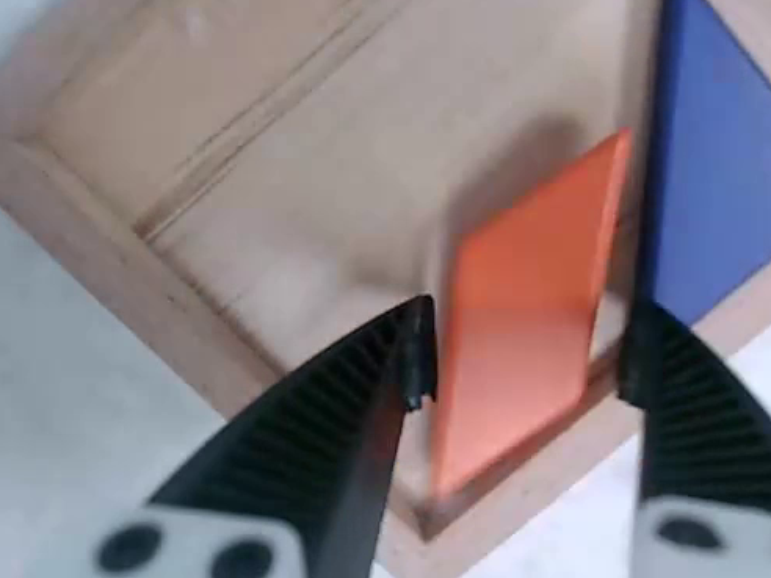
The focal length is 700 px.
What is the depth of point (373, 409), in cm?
9.9
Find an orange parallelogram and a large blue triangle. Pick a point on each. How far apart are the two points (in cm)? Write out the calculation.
Orange parallelogram: pixel (530, 270), depth ≈ 12.4 cm
Large blue triangle: pixel (742, 180), depth ≈ 12.6 cm
Gap across the image ≈ 4.1 cm
Depth gap = 12.6 - 12.4 = 0.2 cm
Distance = √(gap across the image² + depth gap²) = √(4.1² + 0.2²) = 4.1 cm
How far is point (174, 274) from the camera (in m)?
0.130
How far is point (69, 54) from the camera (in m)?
0.120
